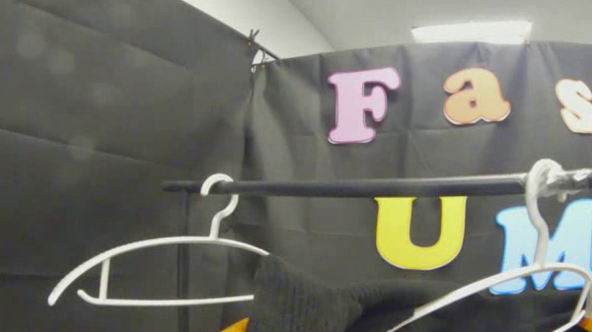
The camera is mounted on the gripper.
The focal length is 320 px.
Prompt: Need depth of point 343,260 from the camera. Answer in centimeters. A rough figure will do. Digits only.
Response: 104

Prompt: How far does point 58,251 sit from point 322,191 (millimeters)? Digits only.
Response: 765

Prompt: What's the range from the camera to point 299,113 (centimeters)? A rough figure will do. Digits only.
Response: 137

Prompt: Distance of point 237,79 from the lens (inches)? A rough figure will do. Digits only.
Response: 57

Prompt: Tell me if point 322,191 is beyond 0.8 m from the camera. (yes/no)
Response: No

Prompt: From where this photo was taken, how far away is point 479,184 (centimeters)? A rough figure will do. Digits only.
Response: 25

